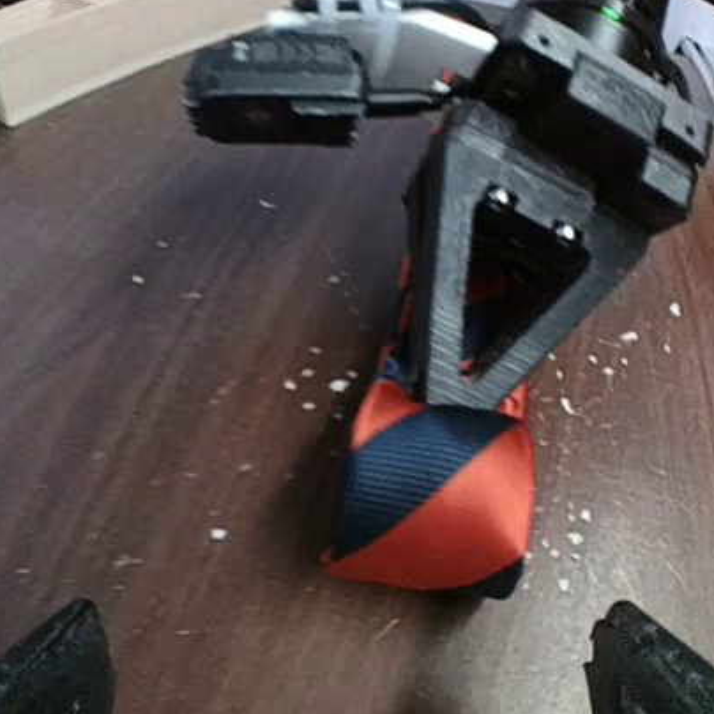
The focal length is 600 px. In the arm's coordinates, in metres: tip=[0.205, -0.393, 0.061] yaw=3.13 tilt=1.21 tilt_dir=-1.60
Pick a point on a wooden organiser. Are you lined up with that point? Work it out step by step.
Wooden organiser: at (57, 45)
Going straight down, the gripper lands at: (346, 693)
Error right in the image: about -0.175 m
Error up in the image: about 0.304 m
Image right, in the arm's axes = (cos(yaw), sin(yaw)) = (cos(3.13), sin(3.13)) = (-1.000, 0.012)
Image up, in the arm's axes = (-sin(yaw), cos(yaw)) = (-0.012, -1.000)
Move = error right * image right + error up * image up = -0.175 * (-1.000, 0.012) + 0.304 * (-0.012, -1.000) = (0.171, -0.306) m
Goal = tip + move = (0.205, -0.393) + (0.171, -0.306) = (0.376, -0.699) m
Length of the move = sqrt(0.171^2 + (-0.306)^2) = 0.351 m
Lined up (within 0.02 m)? 0.351 >= 0.02, so no
